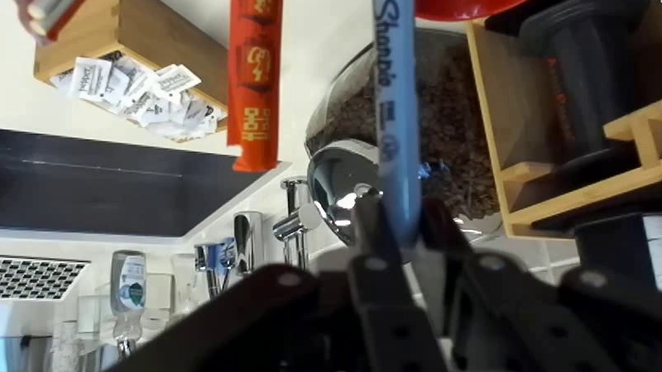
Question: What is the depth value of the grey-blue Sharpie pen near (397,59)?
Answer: 0.156 m

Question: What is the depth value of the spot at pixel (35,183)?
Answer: 1.156 m

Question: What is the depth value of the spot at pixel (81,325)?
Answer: 2.047 m

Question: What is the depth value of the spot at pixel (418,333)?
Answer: 0.098 m

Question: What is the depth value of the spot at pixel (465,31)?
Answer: 0.528 m

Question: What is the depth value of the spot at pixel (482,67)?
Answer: 0.513 m

